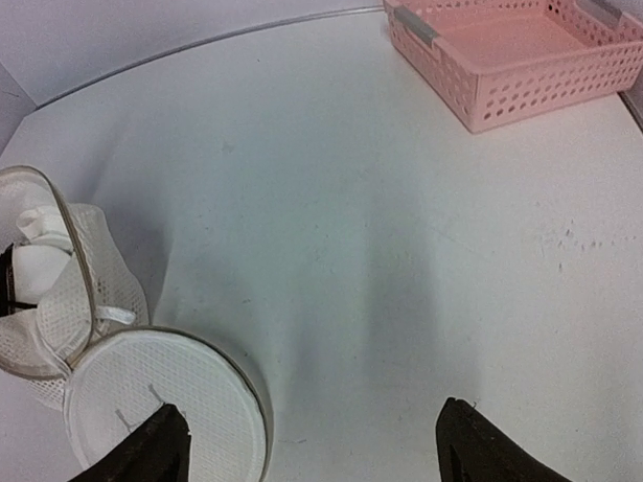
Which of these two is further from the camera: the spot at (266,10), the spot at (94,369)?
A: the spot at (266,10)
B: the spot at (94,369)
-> A
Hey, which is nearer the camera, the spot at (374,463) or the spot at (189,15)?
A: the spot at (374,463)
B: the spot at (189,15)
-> A
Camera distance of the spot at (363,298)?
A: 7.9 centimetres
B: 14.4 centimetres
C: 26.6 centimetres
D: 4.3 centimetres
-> C
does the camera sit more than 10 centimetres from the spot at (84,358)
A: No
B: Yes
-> B
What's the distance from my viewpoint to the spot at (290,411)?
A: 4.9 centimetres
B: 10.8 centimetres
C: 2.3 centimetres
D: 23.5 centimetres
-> D
